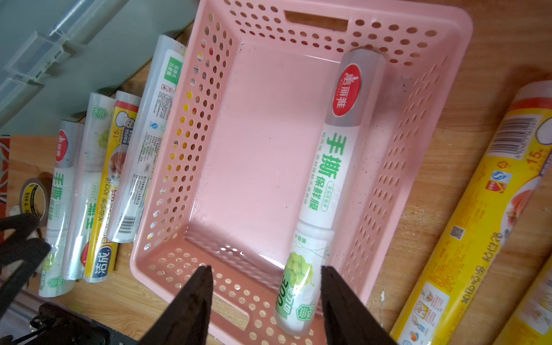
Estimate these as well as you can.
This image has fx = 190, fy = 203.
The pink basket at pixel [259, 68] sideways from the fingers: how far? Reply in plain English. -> Something like 1.8 cm left.
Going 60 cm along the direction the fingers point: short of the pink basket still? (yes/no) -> no
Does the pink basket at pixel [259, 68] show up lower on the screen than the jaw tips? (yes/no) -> No.
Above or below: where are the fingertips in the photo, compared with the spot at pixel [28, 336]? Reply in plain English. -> In the photo, the fingertips are above the spot at pixel [28, 336].
